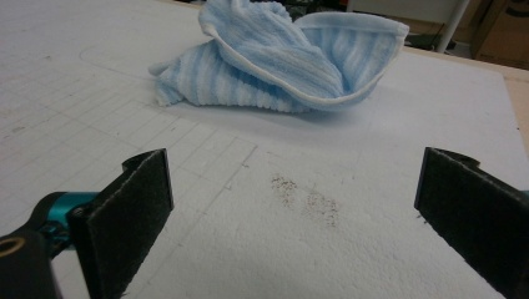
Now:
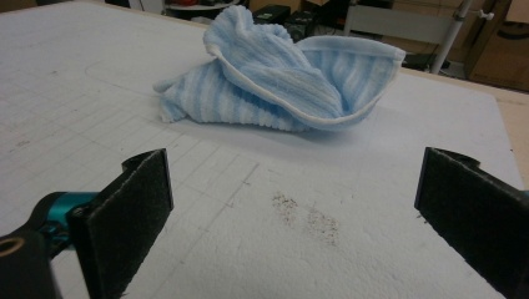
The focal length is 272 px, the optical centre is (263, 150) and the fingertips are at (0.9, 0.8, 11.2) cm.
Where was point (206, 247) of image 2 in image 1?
[204, 229]
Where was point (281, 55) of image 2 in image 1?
[279, 33]
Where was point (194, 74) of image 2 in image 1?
[189, 55]
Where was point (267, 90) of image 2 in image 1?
[265, 70]
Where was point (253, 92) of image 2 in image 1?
[251, 72]
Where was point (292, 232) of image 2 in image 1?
[291, 213]
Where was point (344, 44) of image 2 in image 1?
[345, 20]
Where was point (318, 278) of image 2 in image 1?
[318, 259]
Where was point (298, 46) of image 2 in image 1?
[297, 24]
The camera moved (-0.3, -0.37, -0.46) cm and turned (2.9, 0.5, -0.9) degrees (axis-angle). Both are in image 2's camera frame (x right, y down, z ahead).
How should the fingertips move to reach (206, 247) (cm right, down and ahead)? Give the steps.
Match in image 1: (204, 229)
Lens distortion: small
Without the rotation = (204, 229) rotated by (-2.9, -0.5, 0.9) degrees = (199, 243)
Shift in x = 199 - 206 = -7 px, too small to triangulate
Depth: about 16.3 cm
Right of the camera = (x - centre x) * depth / focal length = (206 - 263) * 16.3 / 272 = -3.4 cm
Down from the camera = (y - centre y) * depth / focal length = (247 - 150) * 16.3 / 272 = 5.8 cm
From the fingertips = (right, down, depth) - fingertips = (-3.4, 5.8, 16.3) - (0.9, 0.8, 11.2) = (-4.3, 5.0, 5.1) cm
Would closing now pinch that exact spot? no
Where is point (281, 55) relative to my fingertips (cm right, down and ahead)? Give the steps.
Match in image 1: (279, 33)
Lens distortion: small
Without the rotation = (279, 33) rotated by (-2.9, -0.5, 0.9) degrees = (278, 49)
Shift in y = 49 - 55 = -6 px, too small to triangulate
Depth: about 24.5 cm
Right of the camera = (x - centre x) * depth / focal length = (281 - 263) * 24.5 / 272 = 1.6 cm
Down from the camera = (y - centre y) * depth / focal length = (55 - 150) * 24.5 / 272 = -8.6 cm
From the fingertips = (right, down, depth) - fingertips = (1.6, -8.6, 24.5) - (0.9, 0.8, 11.2) = (0.7, -9.4, 13.3) cm
Would closing now pinch that exact spot? no
